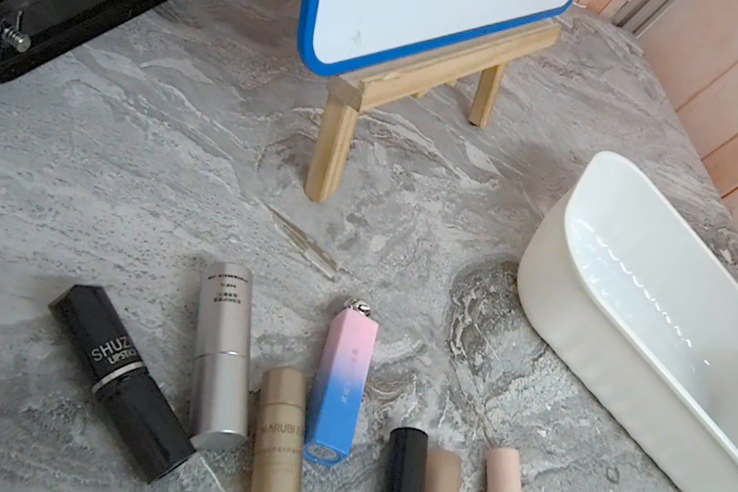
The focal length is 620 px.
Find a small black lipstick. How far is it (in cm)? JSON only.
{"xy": [125, 390], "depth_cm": 23.4}
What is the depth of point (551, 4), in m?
0.453
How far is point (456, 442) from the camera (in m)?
0.337
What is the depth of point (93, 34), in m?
0.309
